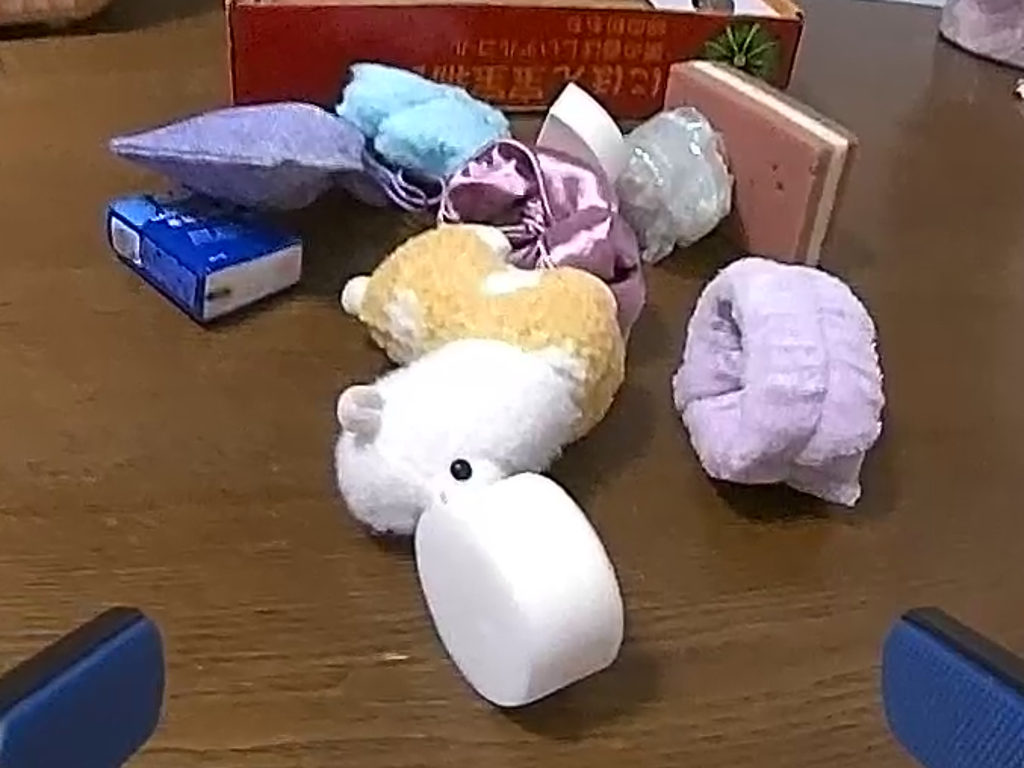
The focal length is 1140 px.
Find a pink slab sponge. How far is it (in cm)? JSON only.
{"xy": [761, 157], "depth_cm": 51.7}
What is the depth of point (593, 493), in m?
0.394
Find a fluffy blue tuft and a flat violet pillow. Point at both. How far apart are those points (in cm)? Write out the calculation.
Fluffy blue tuft: at (421, 120), depth ~ 52.2 cm
Flat violet pillow: at (247, 150), depth ~ 43.0 cm
Difference in the image plane ~ 6.6 cm
Depth difference = 52.2 - 43.0 = 9.2 cm
Distance = sqrt(difference in the image plane**2 + depth difference**2) = sqrt(6.6**2 + 9.2**2) = 11.3 cm
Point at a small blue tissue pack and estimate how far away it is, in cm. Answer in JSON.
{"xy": [204, 251], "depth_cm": 44.3}
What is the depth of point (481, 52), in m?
0.608
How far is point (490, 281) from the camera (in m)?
0.398
